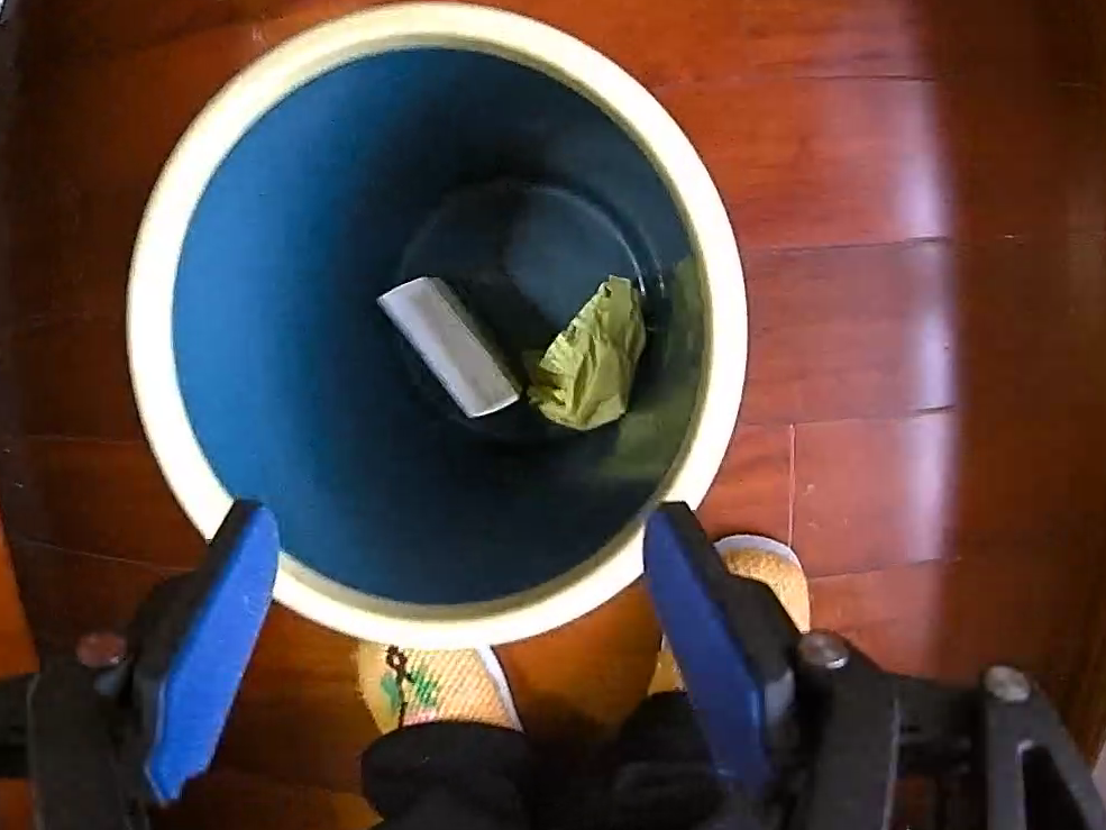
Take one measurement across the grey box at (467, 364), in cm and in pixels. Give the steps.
Physical span ≈ 9.6 cm
Edges: (403, 283), (503, 409)
Span in pixels = √((503 − 403)² + (409 − 283)²) = 161 px
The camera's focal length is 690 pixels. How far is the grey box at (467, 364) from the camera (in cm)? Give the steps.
Depth = focal length × physical span / span in pixels = 690 × 9.6 / 161 = 41.1 cm
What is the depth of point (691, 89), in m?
0.443
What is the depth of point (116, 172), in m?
0.564
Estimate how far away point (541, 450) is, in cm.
43.5
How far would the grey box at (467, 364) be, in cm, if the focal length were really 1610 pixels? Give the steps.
Depth = focal length × physical span / span in pixels = 1610 × 9.6 / 161 = 96.0 cm
